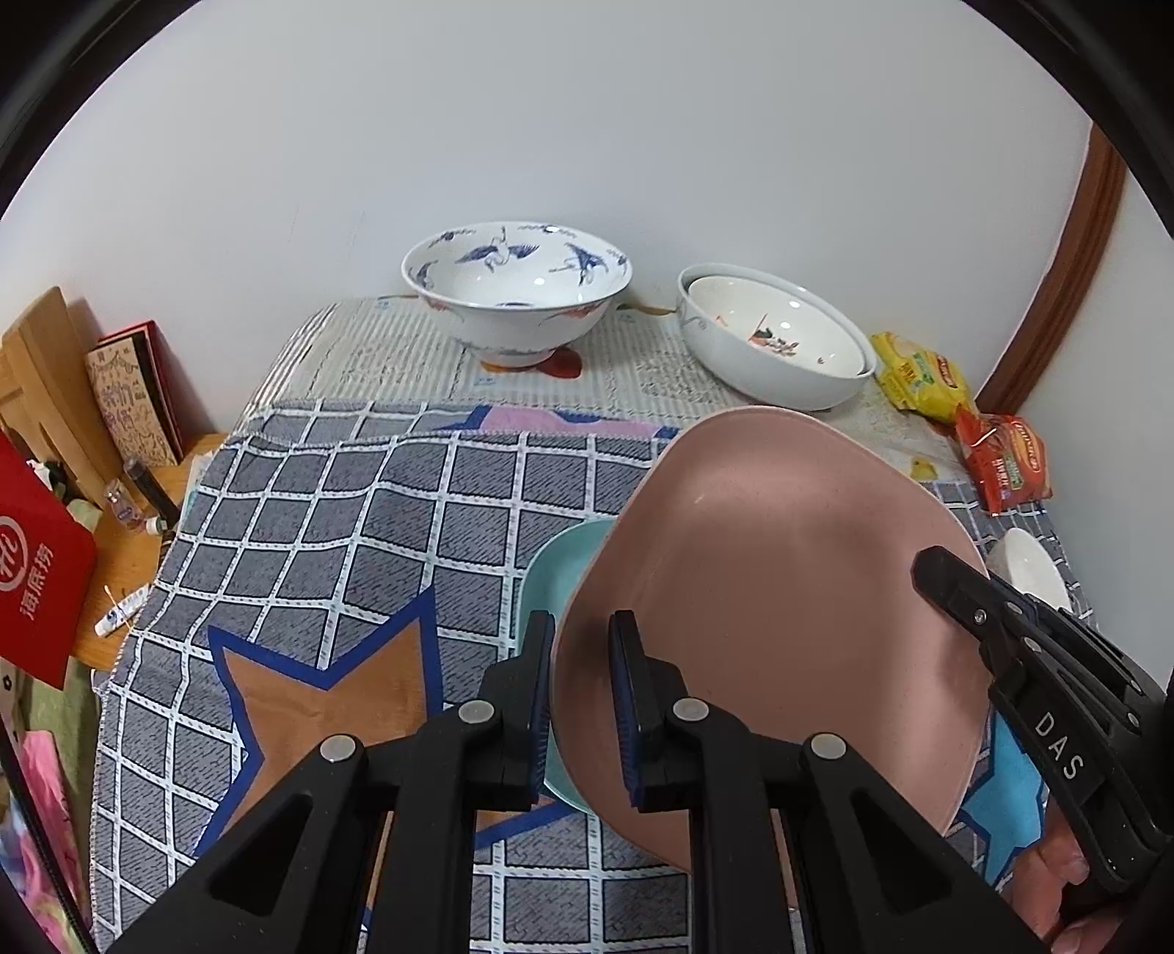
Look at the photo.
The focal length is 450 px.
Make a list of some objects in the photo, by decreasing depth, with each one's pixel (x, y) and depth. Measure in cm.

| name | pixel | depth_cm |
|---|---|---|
| white ceramic bowl | [773, 340] | 41.4 |
| white ceramic bowl | [512, 293] | 38.5 |
| yellow snack bag | [913, 377] | 37.6 |
| teal plate | [554, 574] | 21.5 |

